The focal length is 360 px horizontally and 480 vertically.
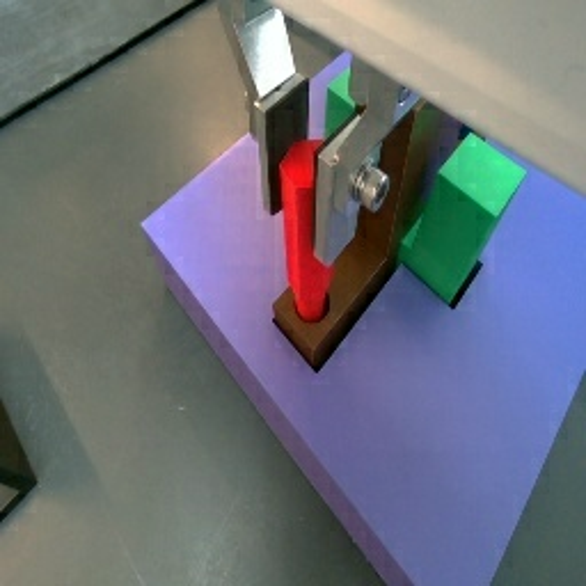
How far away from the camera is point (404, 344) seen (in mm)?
191

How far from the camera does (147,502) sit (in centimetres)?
21.0

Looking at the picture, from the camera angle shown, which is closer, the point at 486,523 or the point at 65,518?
the point at 486,523

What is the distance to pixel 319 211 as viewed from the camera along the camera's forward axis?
0.136m

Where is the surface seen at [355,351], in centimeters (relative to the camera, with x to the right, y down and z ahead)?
(3.7, 2.3, 19.0)

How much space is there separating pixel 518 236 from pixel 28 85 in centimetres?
44.0

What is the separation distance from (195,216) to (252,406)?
99 mm

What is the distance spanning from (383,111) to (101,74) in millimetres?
378

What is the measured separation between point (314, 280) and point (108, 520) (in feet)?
0.526

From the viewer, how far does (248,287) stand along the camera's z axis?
20.6 cm

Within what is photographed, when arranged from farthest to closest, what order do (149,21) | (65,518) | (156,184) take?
(149,21) > (156,184) > (65,518)

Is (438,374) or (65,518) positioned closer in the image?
(438,374)

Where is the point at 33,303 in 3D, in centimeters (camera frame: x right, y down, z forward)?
(-19.1, 0.6, 26.7)

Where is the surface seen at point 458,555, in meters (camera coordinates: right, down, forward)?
(0.073, 0.084, 0.150)

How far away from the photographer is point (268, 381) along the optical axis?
0.183m

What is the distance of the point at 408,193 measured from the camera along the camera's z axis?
17.4 centimetres

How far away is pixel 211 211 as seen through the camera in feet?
0.754

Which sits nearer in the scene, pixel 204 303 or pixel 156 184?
pixel 204 303

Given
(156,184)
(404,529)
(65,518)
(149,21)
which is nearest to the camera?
(404,529)

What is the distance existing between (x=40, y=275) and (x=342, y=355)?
24.1 centimetres

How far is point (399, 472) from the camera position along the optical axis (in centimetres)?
16.4

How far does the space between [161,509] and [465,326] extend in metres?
0.191

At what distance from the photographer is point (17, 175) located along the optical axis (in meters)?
0.321
